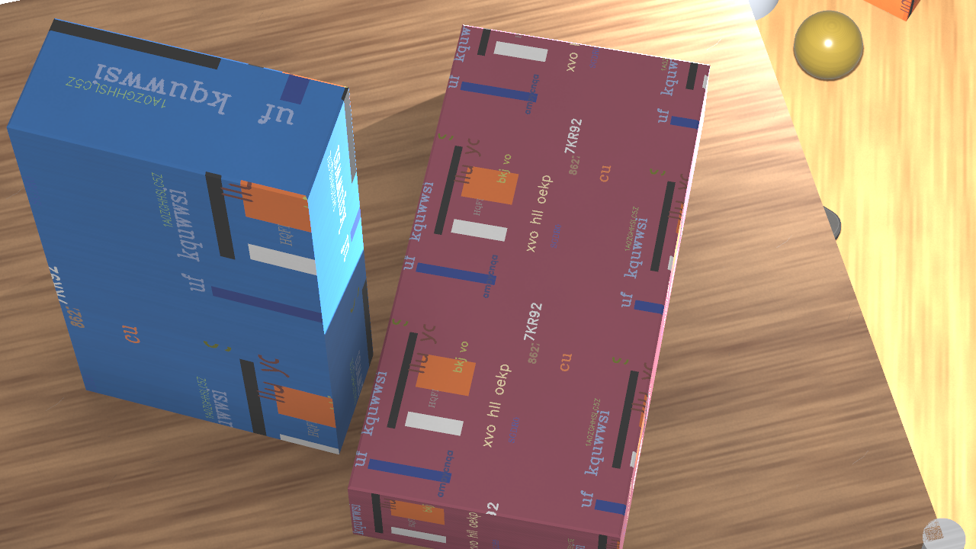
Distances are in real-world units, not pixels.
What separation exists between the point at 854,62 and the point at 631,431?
2.378 feet

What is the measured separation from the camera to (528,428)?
0.847 meters

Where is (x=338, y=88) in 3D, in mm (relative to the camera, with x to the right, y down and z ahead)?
(-42, -53, 756)

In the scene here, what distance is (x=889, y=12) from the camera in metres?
1.573

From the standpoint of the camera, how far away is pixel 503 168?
2.935 feet

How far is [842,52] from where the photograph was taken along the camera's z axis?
59.89 inches

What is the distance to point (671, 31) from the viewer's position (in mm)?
966

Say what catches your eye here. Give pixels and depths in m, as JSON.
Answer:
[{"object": "box", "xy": [531, 299], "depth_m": 0.870}]

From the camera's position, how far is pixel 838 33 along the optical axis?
1.520 m

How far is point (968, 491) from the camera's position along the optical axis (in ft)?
4.664

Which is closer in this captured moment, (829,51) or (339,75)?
(339,75)

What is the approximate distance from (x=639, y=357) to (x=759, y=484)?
62mm

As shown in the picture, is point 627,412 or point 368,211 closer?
point 627,412

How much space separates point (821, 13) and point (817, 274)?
0.638 m

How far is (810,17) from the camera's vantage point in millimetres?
1534

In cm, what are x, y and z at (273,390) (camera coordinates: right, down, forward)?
(-6.9, 3.7, 85.4)

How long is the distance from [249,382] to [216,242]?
89 millimetres
